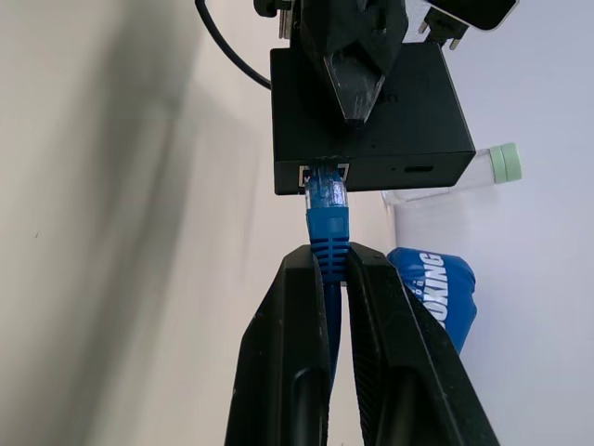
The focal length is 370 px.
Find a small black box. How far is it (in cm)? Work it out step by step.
Position in the image: (413, 144)
Edge pixels: (273, 122), (462, 114)
Apparent span = sqrt((462 - 273)**2 + (122 - 114)**2) = 189 px
Actual span ~ 5.6 cm
Depth = focal length * actual span / apparent span = 370 * 5.6 / 189 = 11.0 cm
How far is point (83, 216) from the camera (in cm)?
14.3
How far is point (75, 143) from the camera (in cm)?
14.6
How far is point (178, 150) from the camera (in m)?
0.20
